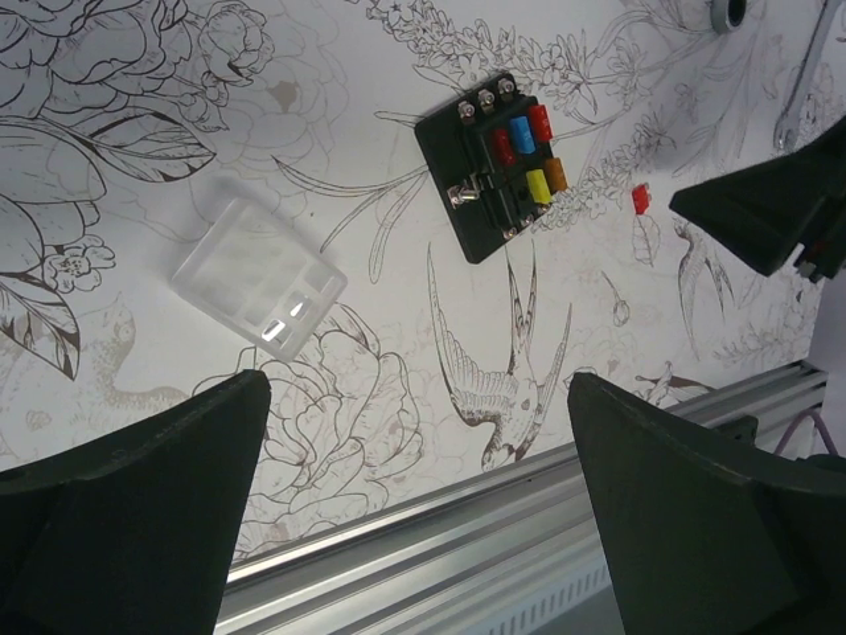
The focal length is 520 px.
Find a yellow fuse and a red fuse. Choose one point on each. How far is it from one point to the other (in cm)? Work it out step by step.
Yellow fuse: pixel (538, 188), depth ≈ 28.5 cm
Red fuse: pixel (538, 119), depth ≈ 27.4 cm
Difference in the image plane ≈ 3.4 cm
Depth difference = 28.5 - 27.4 = 1.1 cm
Straight-line distance = √(difference in the image plane² + depth difference²) = √(3.4² + 1.1²) = 3.6 cm
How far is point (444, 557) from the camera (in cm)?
34.7
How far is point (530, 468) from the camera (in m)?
0.378
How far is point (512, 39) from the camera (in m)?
0.287
